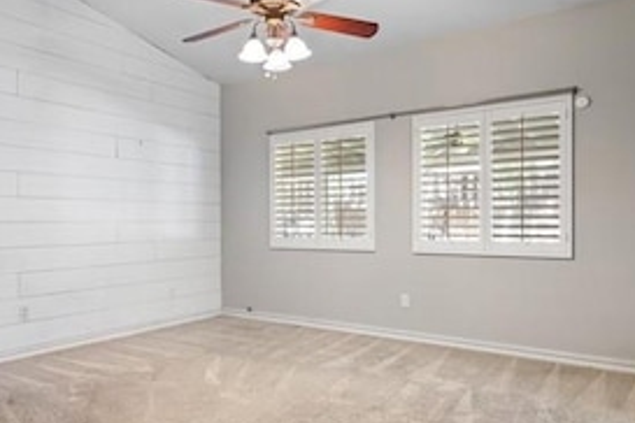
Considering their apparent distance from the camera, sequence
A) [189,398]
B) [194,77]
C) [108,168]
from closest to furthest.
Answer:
1. [189,398]
2. [108,168]
3. [194,77]

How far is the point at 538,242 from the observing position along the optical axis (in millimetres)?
4706

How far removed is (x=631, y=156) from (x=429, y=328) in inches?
84.2

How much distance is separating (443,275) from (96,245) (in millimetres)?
3240

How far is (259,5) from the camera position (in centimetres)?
315

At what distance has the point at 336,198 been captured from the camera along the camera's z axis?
5804 mm

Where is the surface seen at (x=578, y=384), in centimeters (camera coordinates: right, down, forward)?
(174, 119, 395)

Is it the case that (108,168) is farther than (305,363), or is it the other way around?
(108,168)

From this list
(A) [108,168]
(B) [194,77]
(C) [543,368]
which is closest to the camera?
(C) [543,368]

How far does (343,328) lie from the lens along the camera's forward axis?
18.6 feet

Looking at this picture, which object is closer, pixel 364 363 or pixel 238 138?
pixel 364 363

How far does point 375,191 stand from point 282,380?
2324 millimetres

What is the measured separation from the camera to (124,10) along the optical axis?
502 cm

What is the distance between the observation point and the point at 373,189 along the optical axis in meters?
5.58

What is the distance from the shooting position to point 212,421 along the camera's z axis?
303cm

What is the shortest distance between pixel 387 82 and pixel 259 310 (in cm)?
285

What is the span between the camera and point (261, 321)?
19.8ft

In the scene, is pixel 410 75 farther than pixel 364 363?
Yes

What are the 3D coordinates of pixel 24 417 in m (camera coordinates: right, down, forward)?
(-1.72, 1.20, 2.99)

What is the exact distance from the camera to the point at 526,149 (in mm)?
4742

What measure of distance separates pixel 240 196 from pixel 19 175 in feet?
8.63

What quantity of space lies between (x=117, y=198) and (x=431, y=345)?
3291 mm

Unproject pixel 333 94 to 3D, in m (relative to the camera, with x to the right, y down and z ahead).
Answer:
(0.11, -1.21, 5.82)
